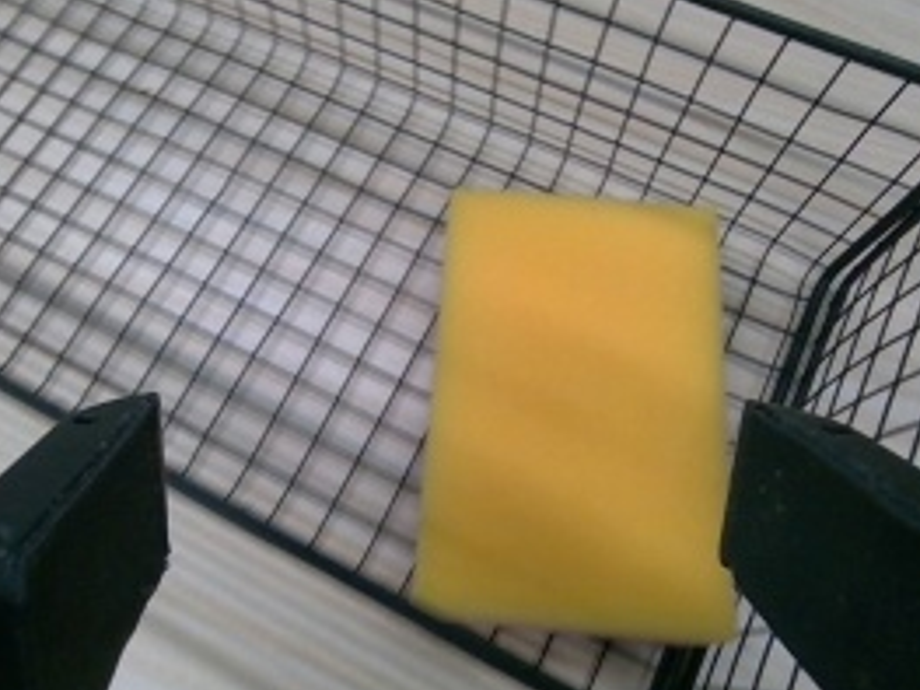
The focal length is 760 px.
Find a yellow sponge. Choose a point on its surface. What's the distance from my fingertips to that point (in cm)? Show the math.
Where the fingertips would meet: pixel (429, 425), depth ~ 11.2 cm
Yellow sponge: pixel (575, 418), depth ~ 17.7 cm
Ahead = object depth - fingertip depth = 17.7 - 11.2 = 6.5 cm
Right of the fingertips ~ 3.9 cm
Down from the fingertips ~ 0.2 cm
Distance = sqrt(ahead**2 + right**2 + down**2) = sqrt(6.5**2 + 3.9**2 + 0.2**2) = 7.6 cm
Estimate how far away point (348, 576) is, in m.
0.193
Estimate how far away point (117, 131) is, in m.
0.249
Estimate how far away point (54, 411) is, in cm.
21.4
